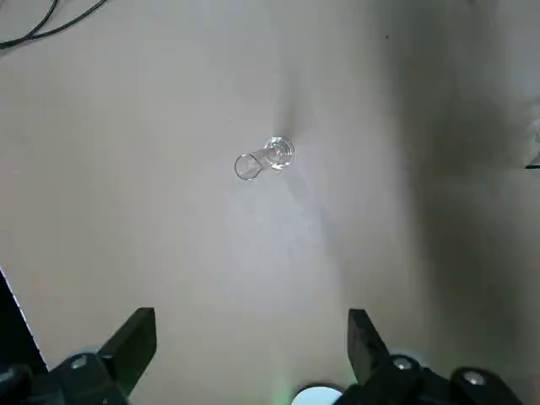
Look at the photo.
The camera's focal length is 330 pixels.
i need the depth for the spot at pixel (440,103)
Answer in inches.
I'd estimate 21.5 in.
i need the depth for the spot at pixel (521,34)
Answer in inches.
I'd estimate 20.0 in.
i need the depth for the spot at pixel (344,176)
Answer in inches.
I'd estimate 23.7 in.
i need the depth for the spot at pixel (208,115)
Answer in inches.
I'd estimate 24.2 in.
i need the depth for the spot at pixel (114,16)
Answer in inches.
I'd estimate 23.7 in.
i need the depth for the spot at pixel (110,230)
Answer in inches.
I'd estimate 27.9 in.
